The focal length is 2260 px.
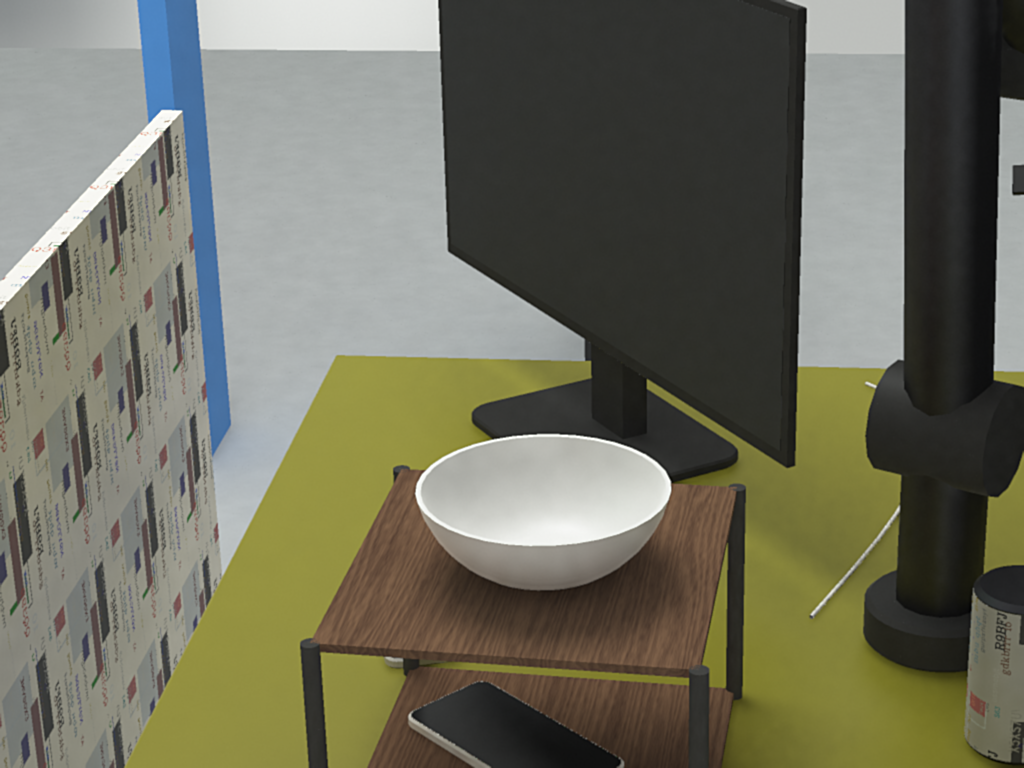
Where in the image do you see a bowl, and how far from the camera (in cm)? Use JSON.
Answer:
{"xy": [543, 508], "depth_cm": 150.1}

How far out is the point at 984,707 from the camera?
1.518 m

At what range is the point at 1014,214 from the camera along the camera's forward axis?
470.9cm

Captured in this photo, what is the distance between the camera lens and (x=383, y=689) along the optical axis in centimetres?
163.9

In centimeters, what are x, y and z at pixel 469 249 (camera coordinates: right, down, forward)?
(-4.1, -13.0, 218.3)

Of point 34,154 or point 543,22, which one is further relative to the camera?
point 34,154

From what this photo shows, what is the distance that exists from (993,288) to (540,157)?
567 mm

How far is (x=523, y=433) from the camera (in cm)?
202.2

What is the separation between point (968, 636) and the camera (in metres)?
1.626

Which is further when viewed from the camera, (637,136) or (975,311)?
(637,136)

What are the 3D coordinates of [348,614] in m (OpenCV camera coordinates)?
(-0.101, 0.143, 1.402)

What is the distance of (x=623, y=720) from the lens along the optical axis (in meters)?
1.581

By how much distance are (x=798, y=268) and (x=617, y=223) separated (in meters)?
0.257

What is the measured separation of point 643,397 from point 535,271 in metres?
0.163

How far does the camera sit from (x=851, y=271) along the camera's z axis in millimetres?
4423

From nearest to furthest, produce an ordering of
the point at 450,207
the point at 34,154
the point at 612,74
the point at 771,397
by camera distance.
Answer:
1. the point at 771,397
2. the point at 612,74
3. the point at 450,207
4. the point at 34,154

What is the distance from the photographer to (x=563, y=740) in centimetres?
154.3

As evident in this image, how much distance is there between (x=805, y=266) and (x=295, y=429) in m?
1.190
